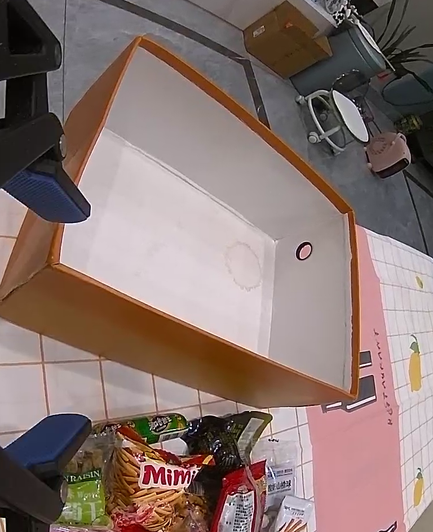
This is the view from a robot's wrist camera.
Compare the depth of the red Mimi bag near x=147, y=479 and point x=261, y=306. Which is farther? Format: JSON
{"value": "point x=261, y=306"}

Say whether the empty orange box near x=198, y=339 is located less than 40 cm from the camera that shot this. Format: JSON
{"value": true}

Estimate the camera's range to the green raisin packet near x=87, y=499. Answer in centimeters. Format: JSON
{"value_cm": 22.4}

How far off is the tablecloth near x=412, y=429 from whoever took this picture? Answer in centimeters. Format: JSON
{"value_cm": 69.8}

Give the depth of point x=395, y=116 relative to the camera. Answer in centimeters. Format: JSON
{"value_cm": 274.4}

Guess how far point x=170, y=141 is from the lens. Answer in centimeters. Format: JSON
{"value_cm": 38.7}

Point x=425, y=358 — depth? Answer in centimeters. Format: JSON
{"value_cm": 82.9}

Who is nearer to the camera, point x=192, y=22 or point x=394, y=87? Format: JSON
{"value": "point x=192, y=22"}

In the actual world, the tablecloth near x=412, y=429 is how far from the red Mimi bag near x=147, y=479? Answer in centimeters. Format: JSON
{"value_cm": 63.4}

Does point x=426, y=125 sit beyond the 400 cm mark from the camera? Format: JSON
{"value": false}

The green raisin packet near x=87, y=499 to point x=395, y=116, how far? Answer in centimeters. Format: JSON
{"value_cm": 314.2}

